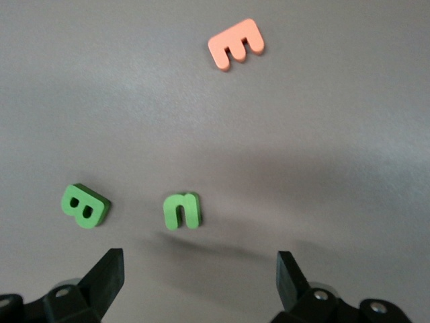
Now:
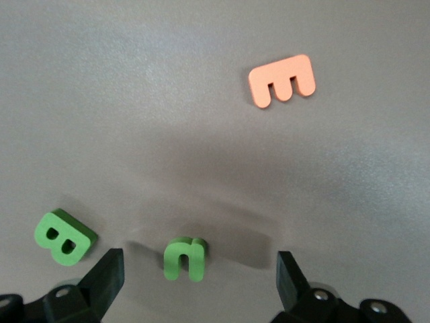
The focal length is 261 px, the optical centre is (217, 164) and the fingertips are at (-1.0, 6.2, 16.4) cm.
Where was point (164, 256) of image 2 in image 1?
[164, 208]
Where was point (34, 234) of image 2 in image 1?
[61, 204]
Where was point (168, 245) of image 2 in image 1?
[166, 199]
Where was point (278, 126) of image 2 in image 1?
[242, 83]
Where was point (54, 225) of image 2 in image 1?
[75, 195]
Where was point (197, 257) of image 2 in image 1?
[191, 206]
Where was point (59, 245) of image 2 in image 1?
[80, 212]
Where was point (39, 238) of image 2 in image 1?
[65, 207]
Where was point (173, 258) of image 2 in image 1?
[171, 209]
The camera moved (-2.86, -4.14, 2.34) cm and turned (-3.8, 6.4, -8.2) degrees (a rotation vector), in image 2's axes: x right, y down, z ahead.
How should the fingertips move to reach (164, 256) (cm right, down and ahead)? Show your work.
Match in image 1: (164, 208)
Lens distortion: small
Without the rotation = (164, 208) rotated by (3.8, -6.4, 8.2) degrees = (129, 181)
Parallax in y = 181 - 256 = -75 px
Pixels from centre = 181 - 164 = 17 px
Depth = (focal length * move down - pixels from centre * move ahead) / parallax = (261 * (-4.14) - 17 * 2.34) / (-75) = (-1080.54 - 39.78) / (-75) = -1120.32 / (-75) = 14.9 cm
Right of the camera = (x - centre x) * depth / focal length = (164 - 217) * 14.9 / 261 = -3.0 cm
Down from the camera = (y - centre y) * depth / focal length = (256 - 164) * 14.9 / 261 = 5.3 cm
Offset = (right, down, depth) - fingertips = (-3.0, 5.3, 14.9) - (-1.0, 6.2, 16.4) = (-2.0, -0.9, -1.5) cm
Is that point where the fingertips would close? maybe
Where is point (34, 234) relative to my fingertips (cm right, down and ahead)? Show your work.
Match in image 1: (61, 204)
Lens distortion: small
Without the rotation = (61, 204) rotated by (3.8, -6.4, 8.2) degrees = (16, 163)
Parallax in y = 163 - 234 = -71 px
Pixels from centre = 163 - 164 = -1 px
Depth = (focal length * move down - pixels from centre * move ahead) / parallax = (261 * (-4.14) - (-1) * 2.34) / (-71) = (-1080.54 - (-2.34)) / (-71) = -1078.2 / (-71) = 15.2 cm
Right of the camera = (x - centre x) * depth / focal length = (34 - 217) * 15.2 / 261 = -10.7 cm
Down from the camera = (y - centre y) * depth / focal length = (234 - 164) * 15.2 / 261 = 4.1 cm
Offset = (right, down, depth) - fingertips = (-10.7, 4.1, 15.2) - (-1.0, 6.2, 16.4) = (-9.7, -2.1, -1.2) cm
Is that point where the fingertips would close? no
